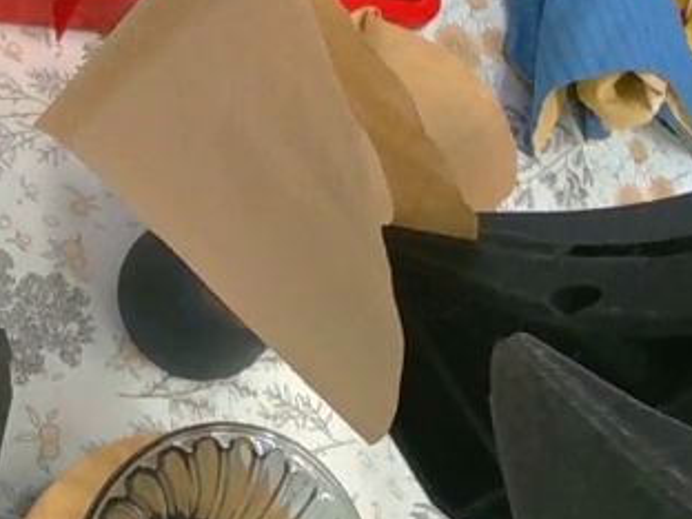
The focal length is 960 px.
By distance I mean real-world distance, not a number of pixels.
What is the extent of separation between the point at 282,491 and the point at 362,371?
15.4 centimetres

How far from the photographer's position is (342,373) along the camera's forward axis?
0.22 m

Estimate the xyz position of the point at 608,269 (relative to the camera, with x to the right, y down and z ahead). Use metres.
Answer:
(0.048, 0.002, 0.181)

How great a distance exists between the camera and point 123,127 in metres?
0.21

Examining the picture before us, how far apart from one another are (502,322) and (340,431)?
1.171 ft

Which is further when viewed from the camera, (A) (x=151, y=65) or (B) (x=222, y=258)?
(B) (x=222, y=258)

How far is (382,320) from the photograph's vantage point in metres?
0.20

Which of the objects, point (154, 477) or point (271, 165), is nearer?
point (271, 165)

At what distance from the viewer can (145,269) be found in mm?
474

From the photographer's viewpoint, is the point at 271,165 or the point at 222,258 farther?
the point at 222,258

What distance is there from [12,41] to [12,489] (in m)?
0.24

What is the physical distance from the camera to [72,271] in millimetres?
483

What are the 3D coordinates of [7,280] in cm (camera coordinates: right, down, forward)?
(-16.9, 1.1, 46.3)

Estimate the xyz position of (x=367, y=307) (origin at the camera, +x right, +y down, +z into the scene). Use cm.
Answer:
(0.4, 1.0, 20.3)

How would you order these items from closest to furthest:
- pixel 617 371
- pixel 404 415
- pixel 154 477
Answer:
pixel 617 371
pixel 404 415
pixel 154 477

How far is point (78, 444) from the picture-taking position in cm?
45.7

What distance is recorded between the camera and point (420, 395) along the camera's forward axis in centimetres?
21.5

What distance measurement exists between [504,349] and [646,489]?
0.06 m

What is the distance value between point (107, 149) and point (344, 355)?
7.1cm

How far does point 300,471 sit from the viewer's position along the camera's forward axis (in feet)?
1.12

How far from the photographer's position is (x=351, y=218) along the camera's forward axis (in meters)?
0.19

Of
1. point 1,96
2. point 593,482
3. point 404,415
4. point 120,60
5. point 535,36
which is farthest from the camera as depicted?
point 535,36
